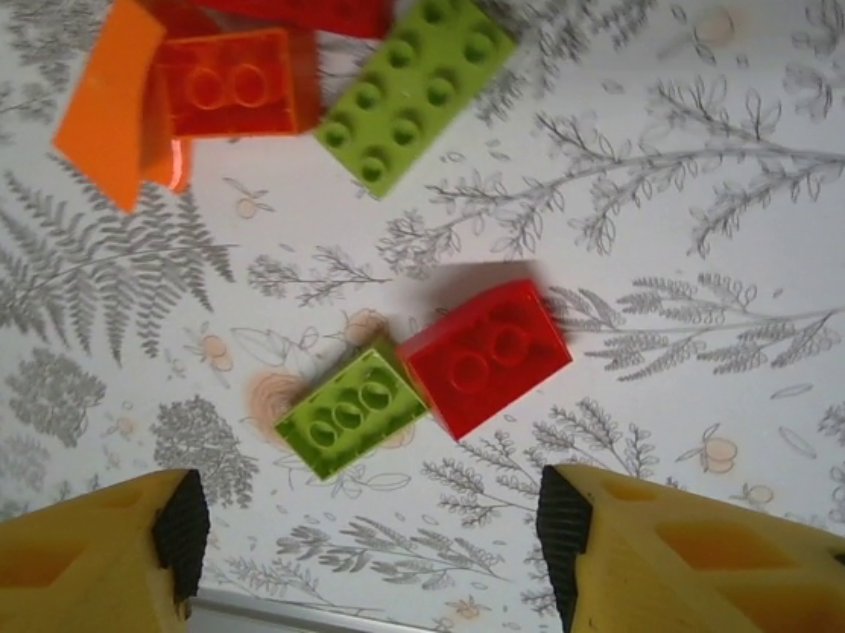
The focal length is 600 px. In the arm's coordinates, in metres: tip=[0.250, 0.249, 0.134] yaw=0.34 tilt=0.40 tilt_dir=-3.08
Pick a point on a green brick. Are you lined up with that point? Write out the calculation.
Green brick: pixel (350, 413)
Spot straight below the gripper: (503, 264)
Gap right in the image ≈ -0.054 m
Gap up in the image ≈ -0.067 m
Image right, in the arm's axes = (cos(yaw), sin(yaw)) = (cos(0.34), sin(0.34)) = (0.943, 0.333)
Image up, in the arm's axes = (-sin(yaw), cos(yaw)) = (-0.333, 0.943)
Move = gap right × image right + gap up × image up = -0.054 × (0.943, 0.333) + (-0.067) × (-0.333, 0.943) = (-0.029, -0.081) m
New position = tip + move = (0.250, 0.249) + (-0.029, -0.081) = (0.221, 0.168) m
Distance to move = √((-0.029)² + (-0.081)²) = 0.086 m
Lined up (within 0.02 m)? 0.086 ≥ 0.02, so no
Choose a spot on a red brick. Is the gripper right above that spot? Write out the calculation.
Red brick: pixel (484, 355)
Spot straight below the gripper: (503, 264)
Gap right in the image ≈ -0.001 m
Gap up in the image ≈ -0.025 m
Image right, in the arm's axes = (cos(yaw), sin(yaw)) = (cos(0.34), sin(0.34)) = (0.943, 0.333)
Image up, in the arm's axes = (-sin(yaw), cos(yaw)) = (-0.333, 0.943)
Move = gap right × image right + gap up × image up = -0.001 × (0.943, 0.333) + (-0.025) × (-0.333, 0.943) = (0.007, -0.024) m
New position = tip + move = (0.250, 0.249) + (0.007, -0.024) = (0.257, 0.225) m
Distance to move = √(0.007² + (-0.024)²) = 0.025 m
Lined up (within 0.02 m)? 0.025 ≥ 0.02, so no
